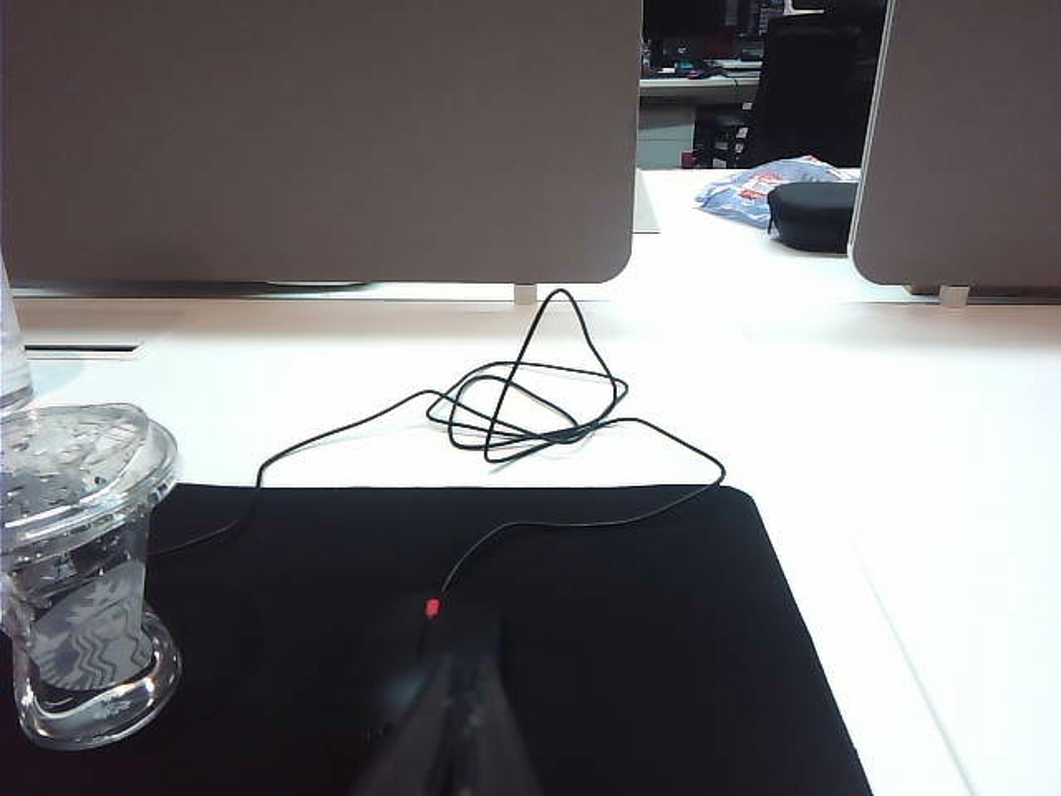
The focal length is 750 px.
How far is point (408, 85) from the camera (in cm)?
64.0
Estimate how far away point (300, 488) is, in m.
0.435
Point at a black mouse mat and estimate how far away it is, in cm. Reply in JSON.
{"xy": [663, 649], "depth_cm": 31.8}
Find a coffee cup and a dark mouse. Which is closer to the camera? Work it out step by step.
Coffee cup: pixel (82, 572), depth ≈ 24.0 cm
Dark mouse: pixel (406, 665), depth ≈ 27.6 cm
Comparison: 24.0 < 27.6
Closer to the camera: coffee cup
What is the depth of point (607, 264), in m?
0.702
